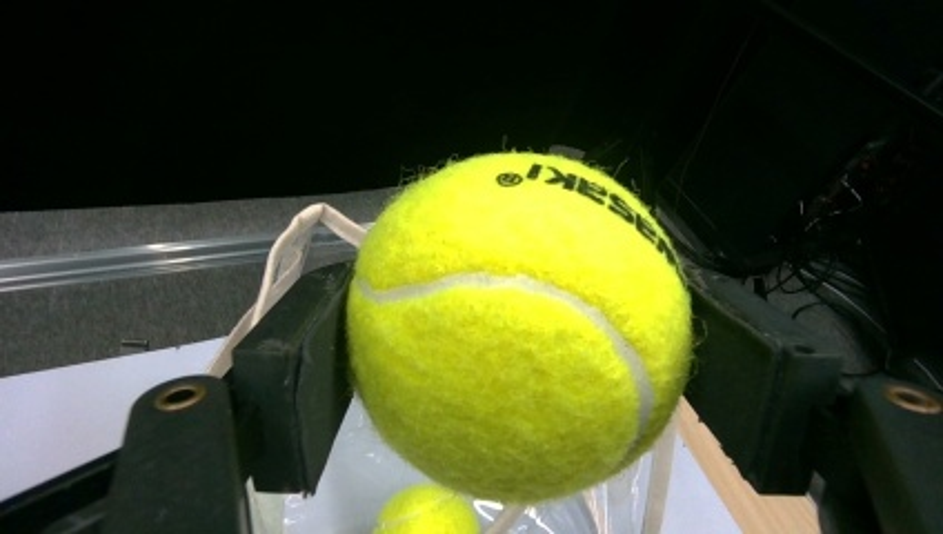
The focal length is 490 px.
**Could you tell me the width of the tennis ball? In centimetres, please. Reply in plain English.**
I'd say 6 cm.

